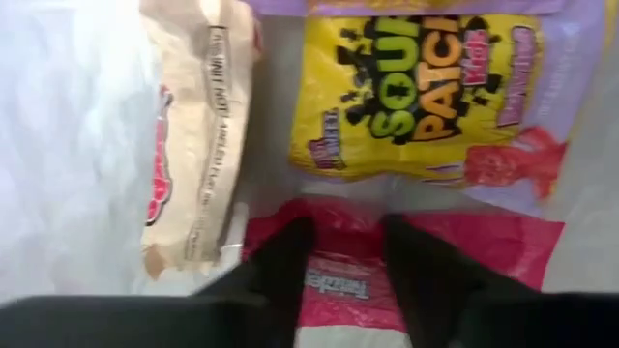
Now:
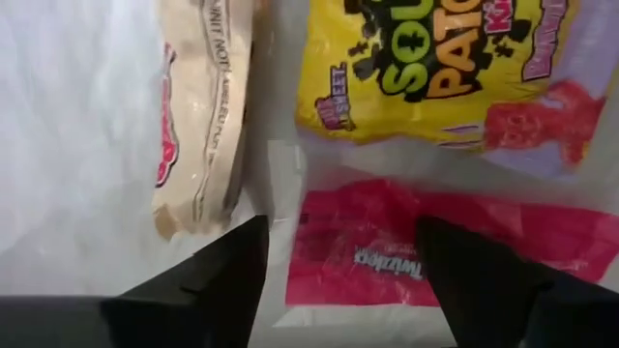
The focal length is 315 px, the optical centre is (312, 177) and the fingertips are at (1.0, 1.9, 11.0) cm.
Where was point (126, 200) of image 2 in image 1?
[111, 234]
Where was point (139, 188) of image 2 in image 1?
[126, 221]
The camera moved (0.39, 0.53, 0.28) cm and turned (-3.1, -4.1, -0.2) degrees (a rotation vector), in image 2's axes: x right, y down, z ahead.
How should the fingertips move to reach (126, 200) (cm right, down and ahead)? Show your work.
In image 1: (111, 234)
Lens distortion: small
Corrected for the turn = (111, 234) rotated by (3.1, 4.1, 0.2) degrees = (143, 214)
Disparity in x = 143 - 126 = 17 px
Pixels from centre = 143 - 312 = -169 px
Depth = (focal length * move right - pixels from centre * move ahead) / disparity = (315 * 0.39 - (-169) * 0.28) / 17 = (122.85 - (-47.32)) / 17 = 170.17 / 17 = 10.0 cm
Right of the camera = (x - centre x) * depth / focal length = (126 - 312) * 10.0 / 315 = -5.9 cm
Down from the camera = (y - centre y) * depth / focal length = (200 - 177) * 10.0 / 315 = 0.7 cm
From the fingertips = (right, down, depth) - fingertips = (-5.9, 0.7, 10.0) - (1.0, 1.9, 11.0) = (-6.9, -1.2, -1.0) cm
Between the fingers? no
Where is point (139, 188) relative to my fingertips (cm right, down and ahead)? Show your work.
In image 1: (126, 221)
Lens distortion: small
Corrected for the turn = (126, 221) rotated by (3.1, 4.1, 0.2) degrees = (156, 202)
Disparity in x = 156 - 139 = 17 px
Pixels from centre = 156 - 312 = -156 px
Depth = (focal length * move right - pixels from centre * move ahead) / disparity = (315 * 0.39 - (-156) * 0.28) / 17 = (122.85 - (-43.68)) / 17 = 166.53 / 17 = 9.8 cm
Right of the camera = (x - centre x) * depth / focal length = (139 - 312) * 9.8 / 315 = -5.4 cm
Down from the camera = (y - centre y) * depth / focal length = (188 - 177) * 9.8 / 315 = 0.3 cm
From the fingertips = (right, down, depth) - fingertips = (-5.4, 0.3, 9.8) - (1.0, 1.9, 11.0) = (-6.4, -1.6, -1.2) cm
Between the fingers? no
